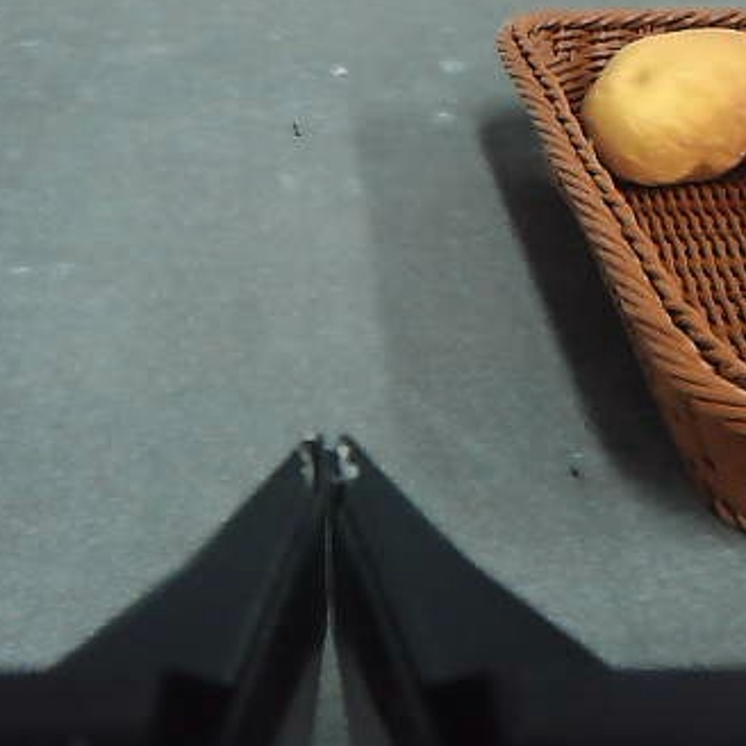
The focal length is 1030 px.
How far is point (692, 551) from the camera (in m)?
0.282
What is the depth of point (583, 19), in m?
0.471
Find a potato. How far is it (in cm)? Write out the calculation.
Location: (683, 103)
Edges: (683, 30), (701, 179)
Size in pixels = sqrt((701 - 683)^2 + (179 - 30)^2) = 150 px
Actual size: about 6.2 cm
Depth = focal length * actual size / size in pixels = 1030 * 6.2 / 150 = 42.6 cm
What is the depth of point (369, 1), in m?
0.694
